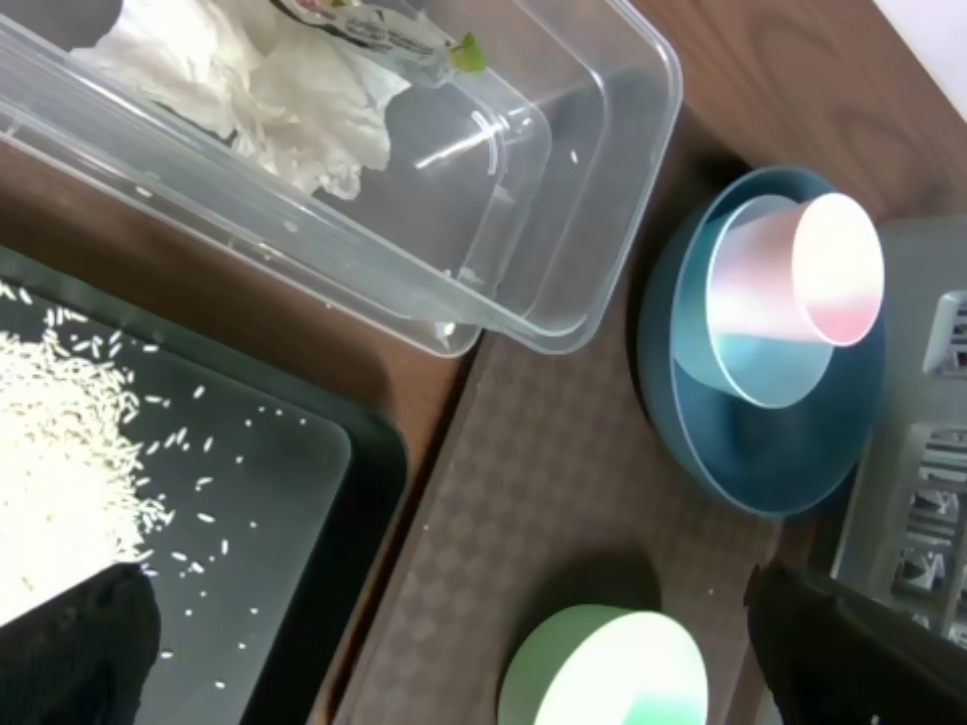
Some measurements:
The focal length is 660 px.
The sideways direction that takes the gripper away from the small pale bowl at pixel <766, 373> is left.
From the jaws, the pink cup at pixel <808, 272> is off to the right as seen in the photo.
